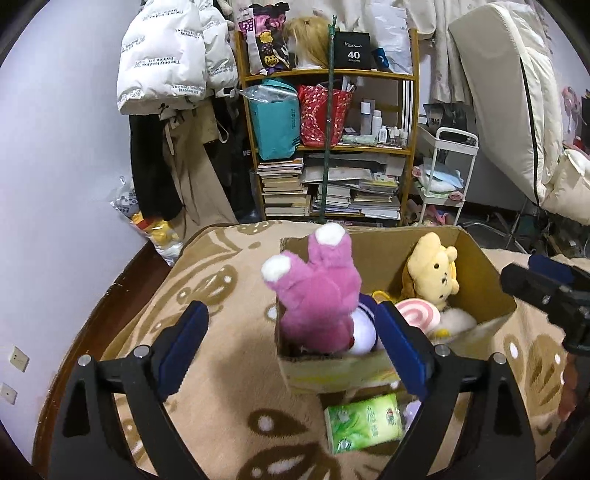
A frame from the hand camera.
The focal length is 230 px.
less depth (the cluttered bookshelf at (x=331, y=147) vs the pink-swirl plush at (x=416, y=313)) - The pink-swirl plush.
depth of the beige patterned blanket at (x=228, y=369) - 24.3 centimetres.
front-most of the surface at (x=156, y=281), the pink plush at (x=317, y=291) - The pink plush at (x=317, y=291).
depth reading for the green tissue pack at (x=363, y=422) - 15.9 centimetres.
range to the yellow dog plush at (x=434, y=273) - 23.2 centimetres.
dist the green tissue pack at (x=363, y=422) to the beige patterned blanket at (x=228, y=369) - 17.1 centimetres.
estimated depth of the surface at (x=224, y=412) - 19.6 centimetres.
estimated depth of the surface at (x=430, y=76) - 75.9 centimetres.
